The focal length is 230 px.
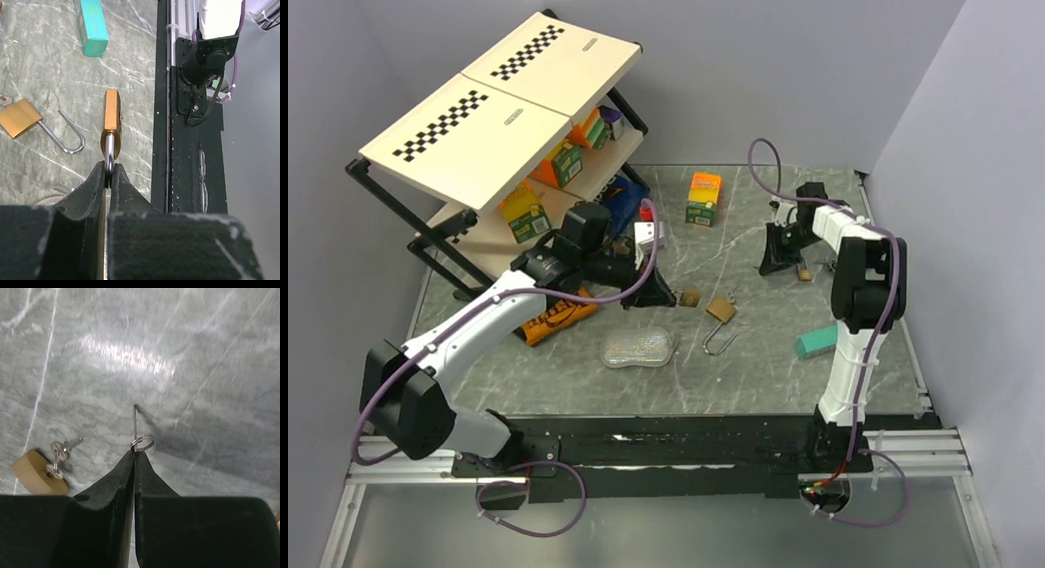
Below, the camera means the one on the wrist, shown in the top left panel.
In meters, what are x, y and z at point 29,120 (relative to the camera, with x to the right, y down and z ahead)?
(-0.175, -0.031, 0.349)

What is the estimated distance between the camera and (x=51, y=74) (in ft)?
1.322

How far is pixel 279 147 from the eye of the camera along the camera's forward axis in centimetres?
55.2

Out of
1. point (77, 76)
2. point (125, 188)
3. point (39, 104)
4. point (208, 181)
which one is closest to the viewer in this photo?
point (125, 188)

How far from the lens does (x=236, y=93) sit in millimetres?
558

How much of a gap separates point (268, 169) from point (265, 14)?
1.472ft

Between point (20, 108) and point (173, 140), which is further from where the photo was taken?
point (173, 140)

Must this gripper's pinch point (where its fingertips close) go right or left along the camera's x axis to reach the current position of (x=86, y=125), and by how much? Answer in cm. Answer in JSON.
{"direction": "left", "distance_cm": 7.6}

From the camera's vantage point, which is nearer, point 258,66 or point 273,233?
point 273,233

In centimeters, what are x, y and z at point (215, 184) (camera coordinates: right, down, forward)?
(14.4, 8.7, 45.1)

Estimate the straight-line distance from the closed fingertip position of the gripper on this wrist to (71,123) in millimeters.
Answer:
259

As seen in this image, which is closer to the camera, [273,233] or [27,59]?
[27,59]

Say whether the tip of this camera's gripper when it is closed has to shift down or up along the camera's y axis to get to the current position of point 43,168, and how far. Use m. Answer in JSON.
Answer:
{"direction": "down", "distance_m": 0.027}

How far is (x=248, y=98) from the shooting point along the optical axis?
1.856 feet

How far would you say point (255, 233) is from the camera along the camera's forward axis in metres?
0.451

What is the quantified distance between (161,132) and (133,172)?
105 millimetres

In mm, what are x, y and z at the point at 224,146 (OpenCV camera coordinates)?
(175, 14, 490)

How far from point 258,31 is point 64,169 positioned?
65.6 centimetres

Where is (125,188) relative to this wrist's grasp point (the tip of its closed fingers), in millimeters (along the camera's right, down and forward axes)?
(12, 2, -50)

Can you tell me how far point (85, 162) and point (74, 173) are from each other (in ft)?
0.084

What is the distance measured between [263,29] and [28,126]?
0.698 meters

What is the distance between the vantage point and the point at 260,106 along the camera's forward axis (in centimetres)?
57.2

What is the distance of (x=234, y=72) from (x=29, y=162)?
0.498 meters

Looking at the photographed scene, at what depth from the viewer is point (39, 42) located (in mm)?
414

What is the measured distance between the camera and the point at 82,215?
2.62 inches

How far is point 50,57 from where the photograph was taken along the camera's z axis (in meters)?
0.413

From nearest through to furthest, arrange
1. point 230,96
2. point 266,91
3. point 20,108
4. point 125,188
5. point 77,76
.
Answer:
1. point 125,188
2. point 20,108
3. point 77,76
4. point 230,96
5. point 266,91
